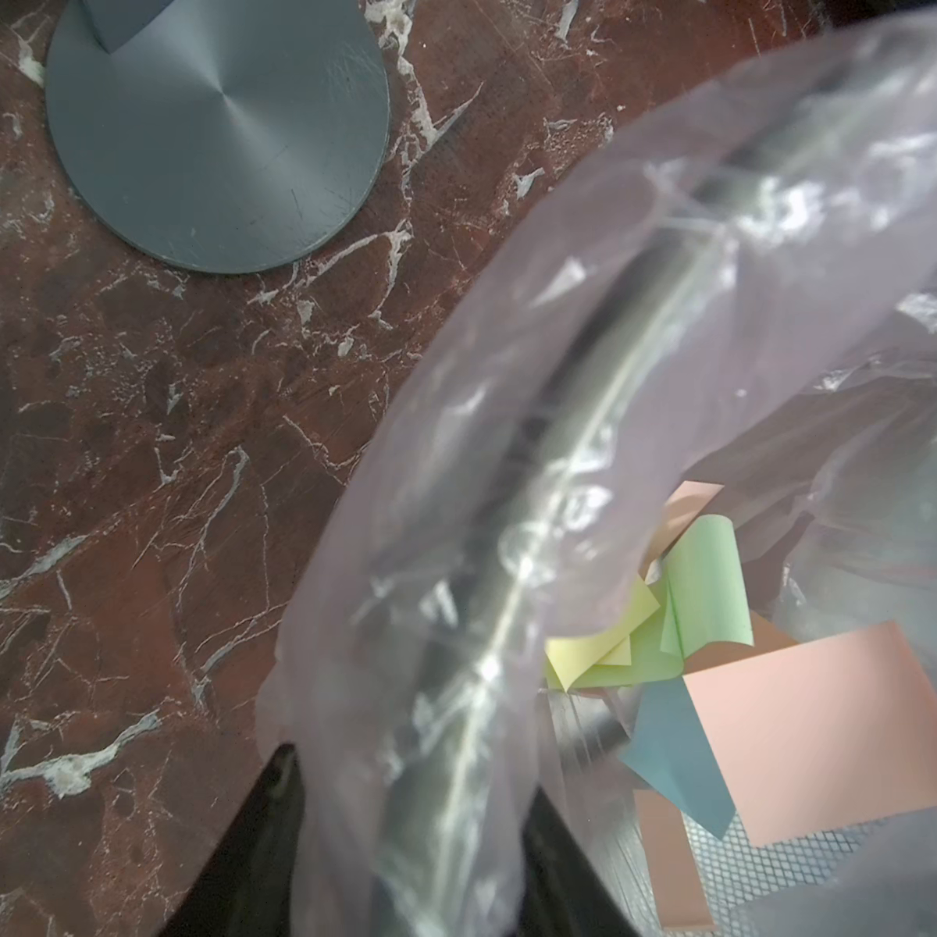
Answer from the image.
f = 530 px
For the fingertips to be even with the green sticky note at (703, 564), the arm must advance 12.7cm.
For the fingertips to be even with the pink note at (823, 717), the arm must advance 6.5cm.
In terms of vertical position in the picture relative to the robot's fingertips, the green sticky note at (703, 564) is further up.
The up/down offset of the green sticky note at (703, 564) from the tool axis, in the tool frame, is 5.4cm down.
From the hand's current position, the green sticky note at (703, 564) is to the right.
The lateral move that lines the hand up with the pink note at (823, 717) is 15.2cm right.
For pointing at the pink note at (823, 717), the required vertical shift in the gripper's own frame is down.
